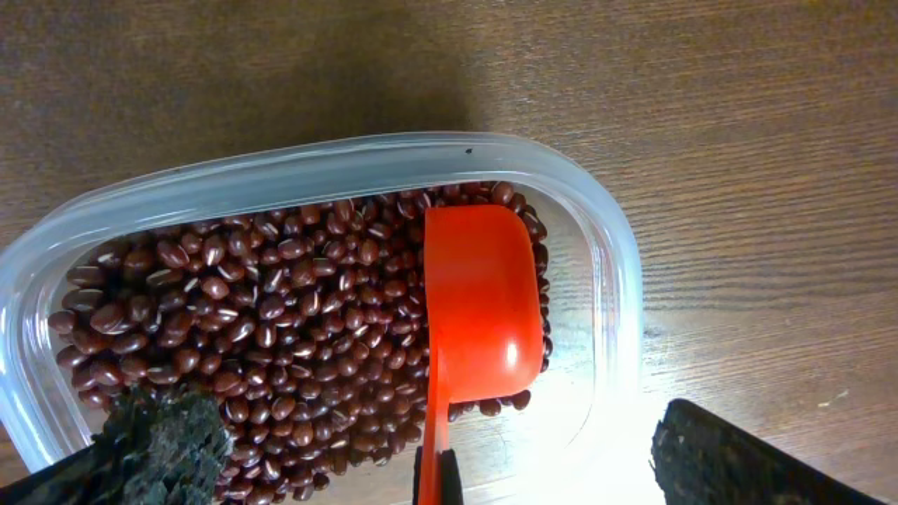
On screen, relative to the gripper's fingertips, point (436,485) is lower.
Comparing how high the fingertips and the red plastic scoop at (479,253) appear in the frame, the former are lower.
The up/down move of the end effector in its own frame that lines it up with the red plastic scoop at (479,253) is 0.020 metres up.
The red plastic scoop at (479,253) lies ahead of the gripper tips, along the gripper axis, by 0.040 metres.
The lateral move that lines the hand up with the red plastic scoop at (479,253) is 0.009 metres right.
